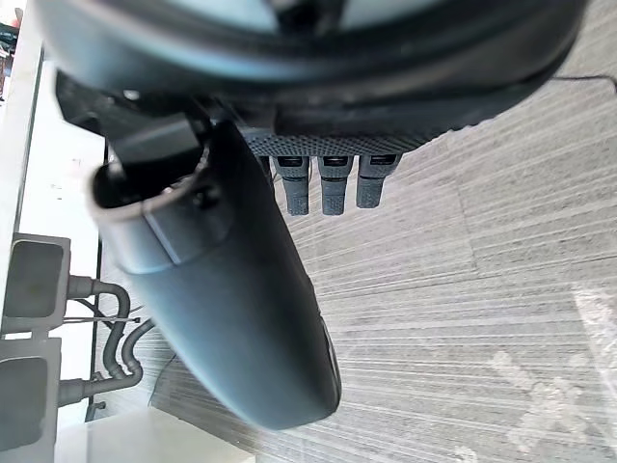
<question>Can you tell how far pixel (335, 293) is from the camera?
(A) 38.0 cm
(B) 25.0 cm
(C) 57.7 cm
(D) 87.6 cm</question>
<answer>D</answer>
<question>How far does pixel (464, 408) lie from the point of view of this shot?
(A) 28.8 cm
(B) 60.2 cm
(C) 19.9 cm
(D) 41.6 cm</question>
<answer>B</answer>
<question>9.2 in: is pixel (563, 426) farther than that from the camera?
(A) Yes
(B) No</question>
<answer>A</answer>
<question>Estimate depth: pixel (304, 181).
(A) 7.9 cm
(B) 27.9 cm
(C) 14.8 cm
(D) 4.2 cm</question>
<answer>C</answer>
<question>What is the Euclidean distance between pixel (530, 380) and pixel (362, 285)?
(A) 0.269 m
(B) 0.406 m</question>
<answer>B</answer>
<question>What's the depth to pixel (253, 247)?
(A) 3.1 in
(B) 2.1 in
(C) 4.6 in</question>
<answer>B</answer>
